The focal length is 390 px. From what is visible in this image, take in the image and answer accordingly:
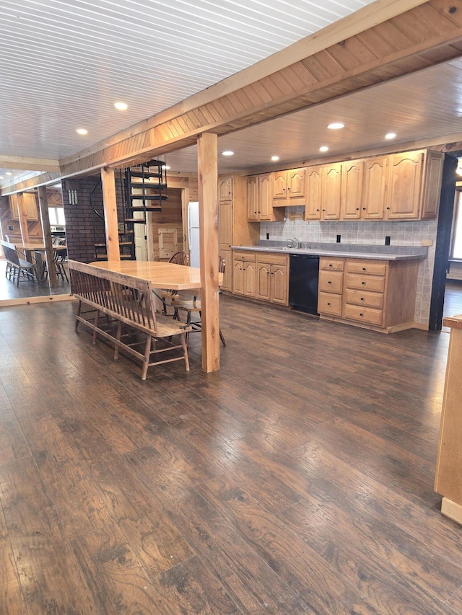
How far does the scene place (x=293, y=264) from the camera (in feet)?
19.1

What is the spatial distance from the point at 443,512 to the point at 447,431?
39 centimetres

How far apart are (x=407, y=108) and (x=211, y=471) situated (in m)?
3.28

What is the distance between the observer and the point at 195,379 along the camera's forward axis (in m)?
3.38

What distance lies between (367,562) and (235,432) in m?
1.11

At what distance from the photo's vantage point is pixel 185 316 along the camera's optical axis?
5.52 meters

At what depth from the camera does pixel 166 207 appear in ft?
29.2

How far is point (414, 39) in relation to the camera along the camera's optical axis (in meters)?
1.67

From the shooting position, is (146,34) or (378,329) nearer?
(146,34)

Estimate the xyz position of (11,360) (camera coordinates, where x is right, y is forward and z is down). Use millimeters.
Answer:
(-2163, 3828, 519)

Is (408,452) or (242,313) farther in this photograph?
(242,313)

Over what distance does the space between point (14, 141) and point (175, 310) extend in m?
3.10

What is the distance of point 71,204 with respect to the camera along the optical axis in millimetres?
6734

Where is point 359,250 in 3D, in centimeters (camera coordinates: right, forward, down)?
(184, 559, -82)

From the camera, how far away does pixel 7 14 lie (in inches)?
78.7

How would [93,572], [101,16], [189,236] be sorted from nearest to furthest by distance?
1. [93,572]
2. [101,16]
3. [189,236]

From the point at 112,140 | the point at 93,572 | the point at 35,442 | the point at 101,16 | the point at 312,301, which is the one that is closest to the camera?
the point at 93,572

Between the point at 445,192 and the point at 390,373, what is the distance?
254cm

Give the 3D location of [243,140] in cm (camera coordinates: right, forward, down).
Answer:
(15, 467, -201)

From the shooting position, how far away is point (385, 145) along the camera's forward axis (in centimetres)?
486

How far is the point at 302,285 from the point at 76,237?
159 inches

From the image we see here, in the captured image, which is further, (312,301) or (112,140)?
(312,301)

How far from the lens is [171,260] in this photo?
18.3ft
